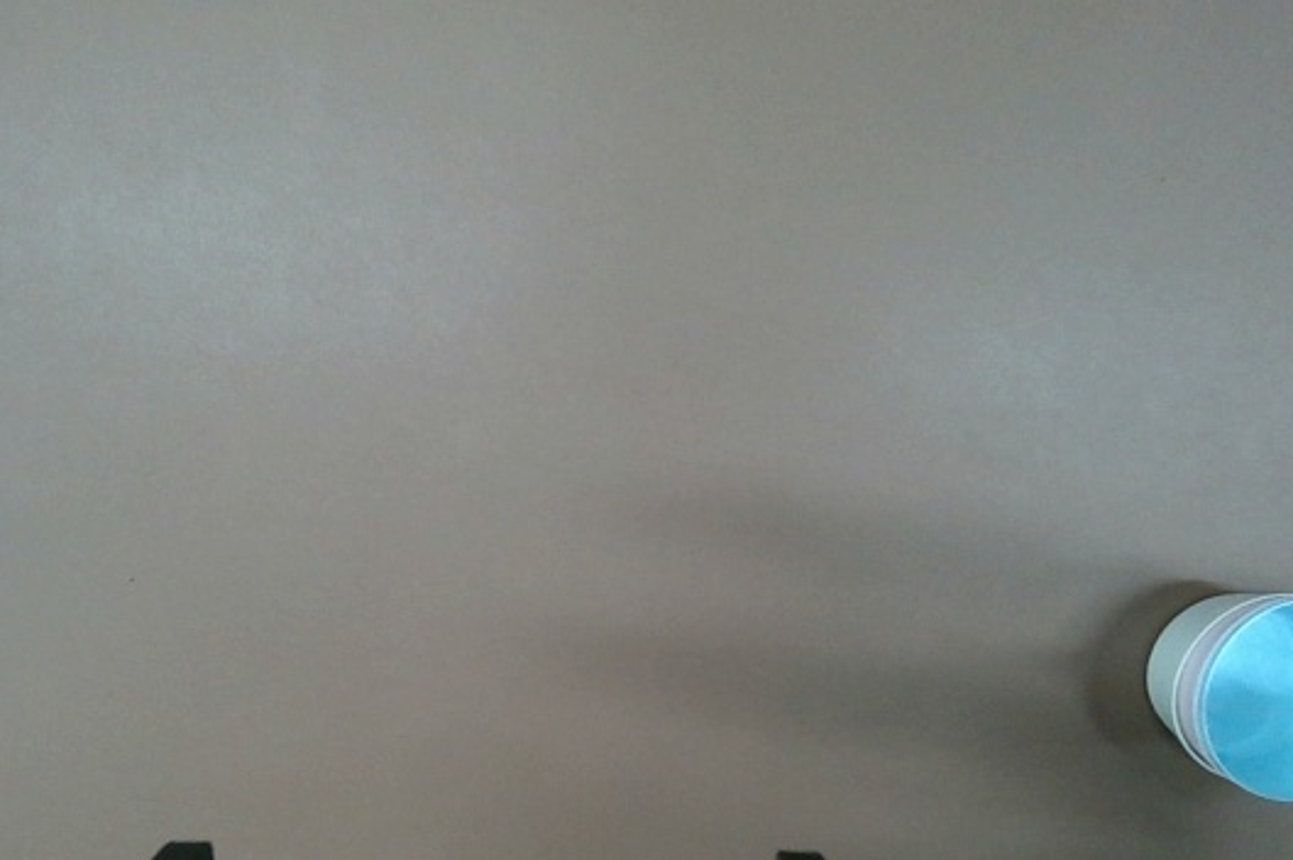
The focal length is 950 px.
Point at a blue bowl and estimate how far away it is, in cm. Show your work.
Pixel: (1250, 692)
Opposite edges: (1236, 594), (1236, 785)
Size in the image = 785 - 594 = 191 px
Real size ~ 11.0 cm
Distance from the camera = focal length * real size / size in the image = 950 * 11.0 / 191 = 54.7 cm
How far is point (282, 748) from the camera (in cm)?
60.0
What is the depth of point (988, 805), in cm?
60.8
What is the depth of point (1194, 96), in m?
0.538
